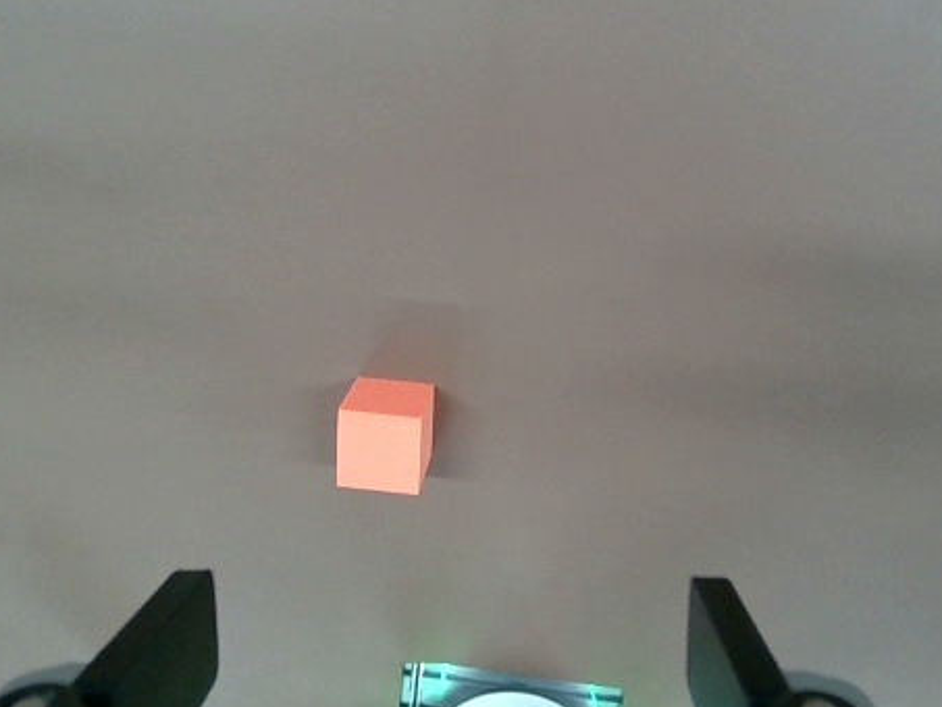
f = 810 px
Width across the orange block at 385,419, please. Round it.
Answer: about 0.07 metres
